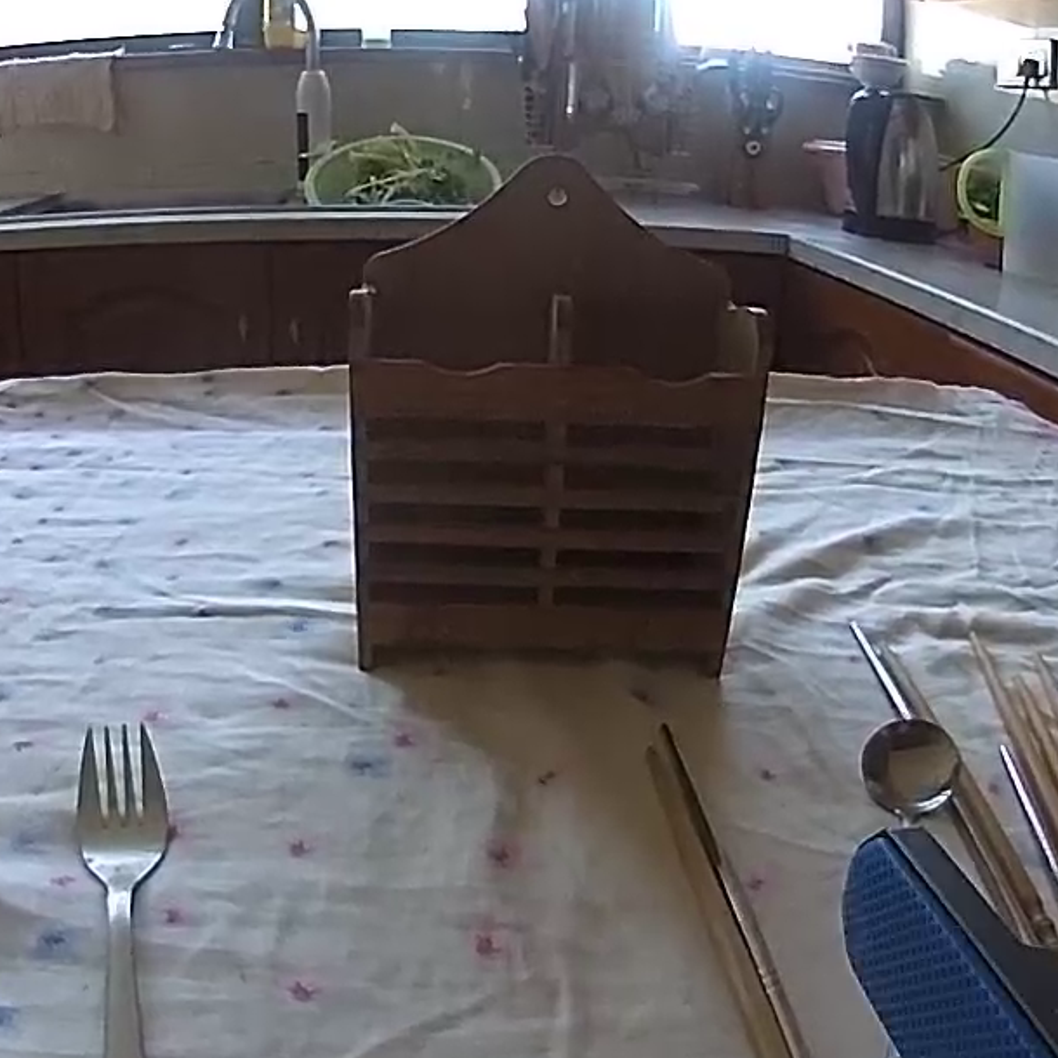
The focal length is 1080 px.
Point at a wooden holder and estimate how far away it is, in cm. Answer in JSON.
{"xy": [556, 381], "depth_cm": 36.1}
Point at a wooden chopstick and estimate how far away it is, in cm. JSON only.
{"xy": [730, 928], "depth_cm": 27.0}
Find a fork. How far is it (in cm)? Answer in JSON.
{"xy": [122, 796], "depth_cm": 31.9}
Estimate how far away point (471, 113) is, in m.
1.826
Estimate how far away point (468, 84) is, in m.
1.813
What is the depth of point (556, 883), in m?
0.290
